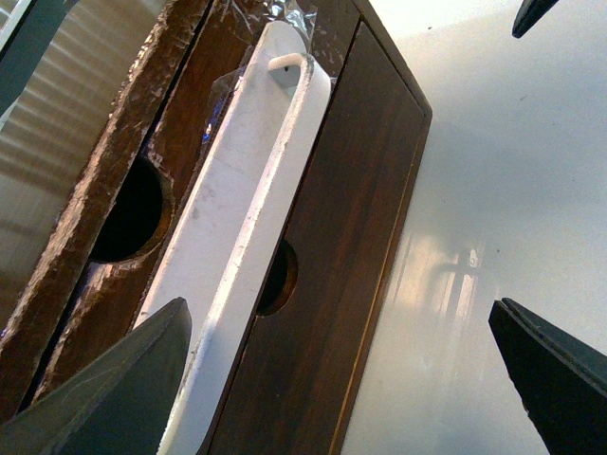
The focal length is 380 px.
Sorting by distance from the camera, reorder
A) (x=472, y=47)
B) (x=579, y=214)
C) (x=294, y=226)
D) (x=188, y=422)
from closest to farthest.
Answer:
1. (x=188, y=422)
2. (x=294, y=226)
3. (x=579, y=214)
4. (x=472, y=47)

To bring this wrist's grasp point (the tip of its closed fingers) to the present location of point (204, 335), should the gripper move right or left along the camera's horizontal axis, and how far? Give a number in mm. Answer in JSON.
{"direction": "left", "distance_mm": 41}

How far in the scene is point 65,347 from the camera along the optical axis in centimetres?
11.9

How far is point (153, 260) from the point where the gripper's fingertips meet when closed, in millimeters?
74

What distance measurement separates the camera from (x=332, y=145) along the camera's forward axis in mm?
209

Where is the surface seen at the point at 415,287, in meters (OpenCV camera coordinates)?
(0.080, 0.039, 0.267)

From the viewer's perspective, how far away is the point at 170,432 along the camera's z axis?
0.11 meters

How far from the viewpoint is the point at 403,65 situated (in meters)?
0.26

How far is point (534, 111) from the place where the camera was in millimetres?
262

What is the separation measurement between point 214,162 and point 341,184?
9.2 cm

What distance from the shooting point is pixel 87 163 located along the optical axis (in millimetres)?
122

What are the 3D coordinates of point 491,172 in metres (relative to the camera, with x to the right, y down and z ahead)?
(0.133, -0.042, 0.265)

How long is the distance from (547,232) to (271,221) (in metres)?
0.18

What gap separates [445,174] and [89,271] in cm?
24.7

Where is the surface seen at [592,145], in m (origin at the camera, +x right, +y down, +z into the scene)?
(0.179, -0.054, 0.231)

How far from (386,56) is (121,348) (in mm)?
234

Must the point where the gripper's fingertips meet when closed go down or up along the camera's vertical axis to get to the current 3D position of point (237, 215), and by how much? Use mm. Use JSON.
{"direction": "up", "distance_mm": 28}

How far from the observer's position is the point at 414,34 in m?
0.36

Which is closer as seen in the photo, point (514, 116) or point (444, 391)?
point (444, 391)

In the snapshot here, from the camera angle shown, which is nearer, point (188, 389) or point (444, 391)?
point (188, 389)

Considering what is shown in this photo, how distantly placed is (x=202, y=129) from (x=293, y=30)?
0.07 metres

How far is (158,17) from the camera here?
13.4 cm

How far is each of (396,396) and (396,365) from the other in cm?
2.0

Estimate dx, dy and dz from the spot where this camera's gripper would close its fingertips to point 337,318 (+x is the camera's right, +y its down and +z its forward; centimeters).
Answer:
(1.2, 3.1, 12.9)

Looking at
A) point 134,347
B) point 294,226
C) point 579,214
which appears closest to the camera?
point 134,347

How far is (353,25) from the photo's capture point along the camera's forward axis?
21.2 cm

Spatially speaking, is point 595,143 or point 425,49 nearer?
point 595,143
